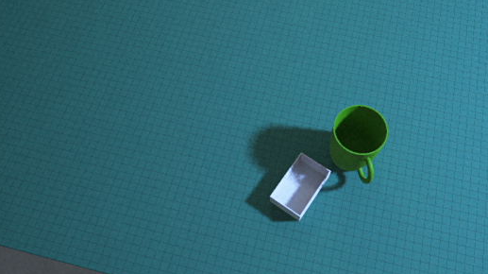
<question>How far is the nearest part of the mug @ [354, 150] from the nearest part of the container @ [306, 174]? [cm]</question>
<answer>2.4cm</answer>
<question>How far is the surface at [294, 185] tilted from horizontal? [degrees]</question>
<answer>0 deg</answer>
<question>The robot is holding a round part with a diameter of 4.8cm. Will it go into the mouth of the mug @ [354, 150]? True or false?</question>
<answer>true</answer>
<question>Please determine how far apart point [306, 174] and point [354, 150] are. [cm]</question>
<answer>11.0cm</answer>
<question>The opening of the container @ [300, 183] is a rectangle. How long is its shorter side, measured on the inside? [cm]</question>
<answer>6.4cm</answer>
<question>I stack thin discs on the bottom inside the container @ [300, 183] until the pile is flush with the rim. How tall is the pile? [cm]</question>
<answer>3.6cm</answer>
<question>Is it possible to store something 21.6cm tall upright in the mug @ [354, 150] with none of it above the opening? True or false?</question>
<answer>false</answer>
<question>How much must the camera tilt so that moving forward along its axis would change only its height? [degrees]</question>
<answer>23 deg</answer>
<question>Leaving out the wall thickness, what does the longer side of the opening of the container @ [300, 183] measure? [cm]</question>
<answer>10.3cm</answer>
